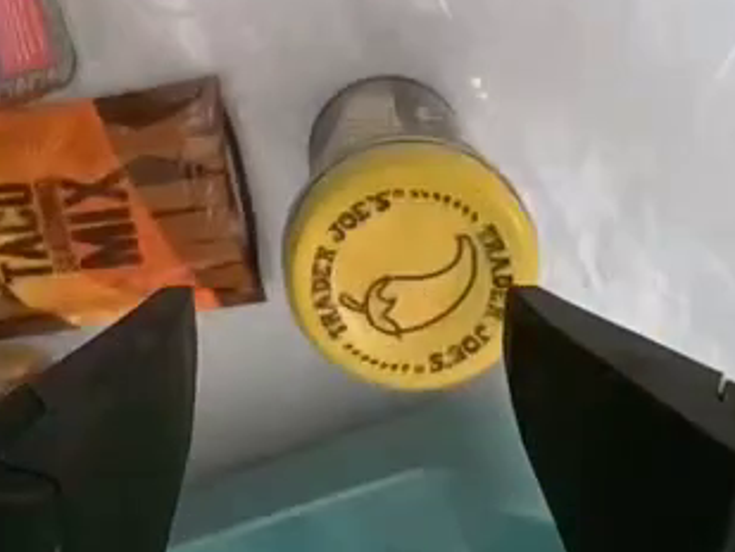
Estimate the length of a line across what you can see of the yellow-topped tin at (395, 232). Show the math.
Real size ~ 4.9 cm
Endpoints: (292, 204), (536, 270)
Size in pixels = sqrt((536 - 292)**2 + (270 - 204)**2) = 253 px
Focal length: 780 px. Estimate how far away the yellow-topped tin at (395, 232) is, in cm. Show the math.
Distance = focal length * real size / size in pixels = 780 * 4.9 / 253 = 15.1 cm
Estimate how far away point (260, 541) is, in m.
0.29
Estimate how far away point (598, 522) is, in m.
0.08
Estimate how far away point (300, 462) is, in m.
0.27
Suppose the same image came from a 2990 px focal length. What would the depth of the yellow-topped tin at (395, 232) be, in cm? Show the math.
Distance = focal length * real size / size in pixels = 2990 * 4.9 / 253 = 57.9 cm
